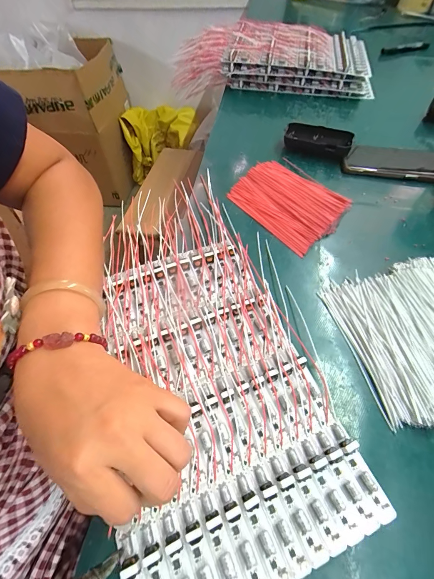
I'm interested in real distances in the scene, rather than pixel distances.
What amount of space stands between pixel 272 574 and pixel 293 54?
2.474 feet

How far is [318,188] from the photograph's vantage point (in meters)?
0.404

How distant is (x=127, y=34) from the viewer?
1139 mm

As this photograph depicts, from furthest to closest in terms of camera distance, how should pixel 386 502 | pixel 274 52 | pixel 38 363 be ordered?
pixel 274 52
pixel 386 502
pixel 38 363

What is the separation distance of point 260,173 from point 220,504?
1.294 feet

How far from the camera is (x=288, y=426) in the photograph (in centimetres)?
24.8

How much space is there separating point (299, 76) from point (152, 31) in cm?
86.2

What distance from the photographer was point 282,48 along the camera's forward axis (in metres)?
0.574

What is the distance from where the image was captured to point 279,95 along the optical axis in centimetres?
59.8

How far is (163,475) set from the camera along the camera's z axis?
16.5cm

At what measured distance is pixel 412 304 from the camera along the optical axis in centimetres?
29.1

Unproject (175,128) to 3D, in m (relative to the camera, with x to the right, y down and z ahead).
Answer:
(-0.182, -0.712, 1.268)

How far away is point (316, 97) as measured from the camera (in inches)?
22.72

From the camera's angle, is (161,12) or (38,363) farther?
(161,12)

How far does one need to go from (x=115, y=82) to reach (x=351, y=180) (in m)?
1.314

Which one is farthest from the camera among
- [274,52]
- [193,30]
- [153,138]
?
[153,138]

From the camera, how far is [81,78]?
1163mm

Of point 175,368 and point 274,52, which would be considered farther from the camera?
point 274,52

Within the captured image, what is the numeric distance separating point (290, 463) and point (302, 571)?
0.209 ft

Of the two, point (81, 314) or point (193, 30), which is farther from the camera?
point (193, 30)

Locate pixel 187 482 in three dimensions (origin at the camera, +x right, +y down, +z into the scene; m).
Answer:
(-0.023, 0.151, 0.224)

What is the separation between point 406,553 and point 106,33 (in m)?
1.670

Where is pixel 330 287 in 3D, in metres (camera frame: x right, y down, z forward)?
(0.129, -0.002, 0.324)
